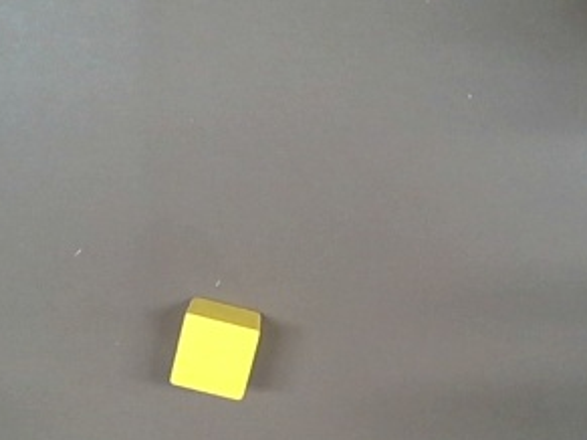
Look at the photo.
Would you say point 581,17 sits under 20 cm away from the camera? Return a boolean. false
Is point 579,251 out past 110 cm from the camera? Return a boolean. false
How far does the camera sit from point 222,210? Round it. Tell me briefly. In this image, the depth of point 222,210 is roughly 54 cm.
